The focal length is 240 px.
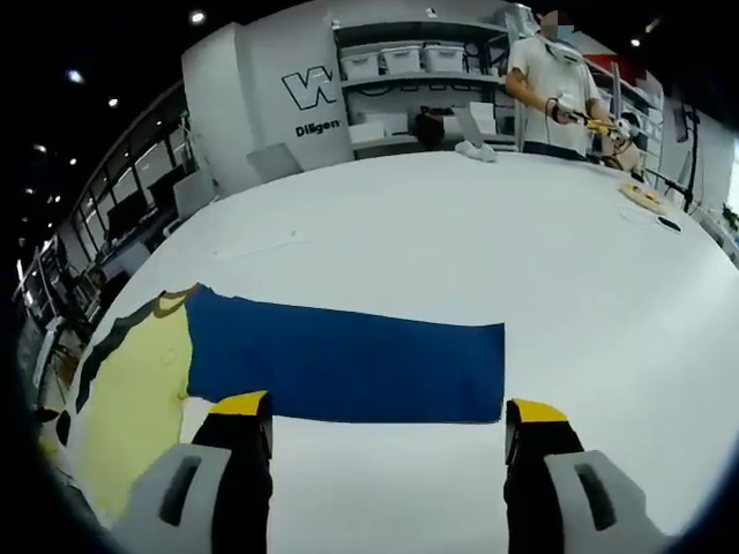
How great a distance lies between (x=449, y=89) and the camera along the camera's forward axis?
1.80 m

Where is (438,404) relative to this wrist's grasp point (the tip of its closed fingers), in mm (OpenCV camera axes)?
(28, 27, 30)

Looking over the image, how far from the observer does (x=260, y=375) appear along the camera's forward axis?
192mm

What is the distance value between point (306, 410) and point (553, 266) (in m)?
0.31

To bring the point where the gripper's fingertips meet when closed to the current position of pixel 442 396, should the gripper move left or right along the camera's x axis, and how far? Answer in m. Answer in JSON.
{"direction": "right", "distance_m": 0.032}

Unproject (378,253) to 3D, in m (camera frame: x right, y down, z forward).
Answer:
(-0.007, -0.047, 0.316)

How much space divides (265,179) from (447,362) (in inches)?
76.31

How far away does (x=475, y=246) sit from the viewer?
0.30 m

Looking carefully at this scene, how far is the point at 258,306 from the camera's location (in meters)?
0.27

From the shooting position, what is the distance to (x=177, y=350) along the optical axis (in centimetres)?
21.9

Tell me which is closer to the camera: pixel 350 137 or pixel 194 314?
pixel 194 314

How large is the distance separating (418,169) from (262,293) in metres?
0.56

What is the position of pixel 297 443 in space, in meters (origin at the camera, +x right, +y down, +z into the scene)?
(-0.063, 0.112, 0.144)

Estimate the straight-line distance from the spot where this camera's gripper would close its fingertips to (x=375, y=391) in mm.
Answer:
53

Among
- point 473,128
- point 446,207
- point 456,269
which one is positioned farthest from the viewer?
point 473,128

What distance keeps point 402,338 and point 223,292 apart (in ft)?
0.90

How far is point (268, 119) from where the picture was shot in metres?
1.83

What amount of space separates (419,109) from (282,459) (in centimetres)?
268.4

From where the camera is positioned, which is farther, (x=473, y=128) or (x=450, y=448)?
(x=473, y=128)

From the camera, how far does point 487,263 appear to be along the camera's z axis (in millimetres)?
269

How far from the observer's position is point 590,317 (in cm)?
18.2

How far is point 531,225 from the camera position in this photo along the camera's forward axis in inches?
12.86

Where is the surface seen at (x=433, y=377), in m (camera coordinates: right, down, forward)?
(0.038, 0.067, 0.175)

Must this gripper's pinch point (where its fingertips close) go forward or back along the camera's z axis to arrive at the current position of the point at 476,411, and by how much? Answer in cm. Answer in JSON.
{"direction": "forward", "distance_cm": 2.0}

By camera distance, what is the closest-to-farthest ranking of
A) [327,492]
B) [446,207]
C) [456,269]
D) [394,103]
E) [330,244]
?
[327,492], [456,269], [330,244], [446,207], [394,103]

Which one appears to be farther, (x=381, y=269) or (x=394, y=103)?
(x=394, y=103)

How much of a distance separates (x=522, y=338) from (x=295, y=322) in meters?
0.22
